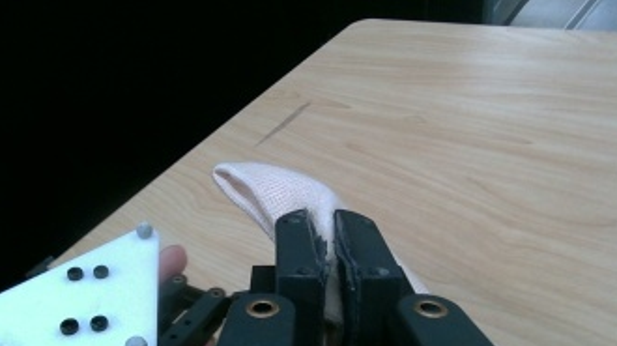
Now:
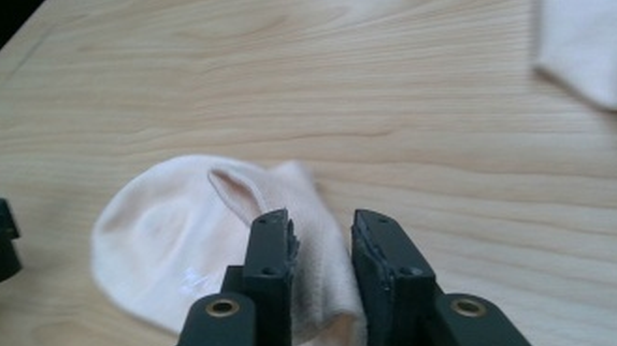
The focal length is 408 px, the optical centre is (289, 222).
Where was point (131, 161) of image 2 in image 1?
hidden
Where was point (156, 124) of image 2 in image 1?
[460, 283]
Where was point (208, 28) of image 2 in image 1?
[510, 192]
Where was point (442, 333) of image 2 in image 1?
on the gripper
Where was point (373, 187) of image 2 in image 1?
out of view
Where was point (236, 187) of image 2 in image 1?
moved
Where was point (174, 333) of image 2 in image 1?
out of view
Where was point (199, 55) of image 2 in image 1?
[503, 220]
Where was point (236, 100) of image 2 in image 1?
[564, 301]
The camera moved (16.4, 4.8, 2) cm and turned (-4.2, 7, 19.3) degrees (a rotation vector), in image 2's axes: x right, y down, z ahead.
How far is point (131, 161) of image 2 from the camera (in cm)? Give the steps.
Match in image 1: hidden, so can't triangulate
Depth ≈ 24.2 cm
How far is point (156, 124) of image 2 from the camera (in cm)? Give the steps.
Match in image 1: (460, 283)
Lens distortion: small
Without the rotation = (460, 283) rotated by (4.2, -7, -19.3) degrees = (409, 202)
Disparity in x = 409 − 156 = 253 px
Pixels from centre = 409 − 289 = 120 px
Depth = (focal length × move right − pixels from centre × move ahead) ÷ disparity = (408 × 16.4 − 120 × 2) ÷ 253 = (6691.2 − 240) ÷ 253 = 6451.2 ÷ 253 = 25.5 cm
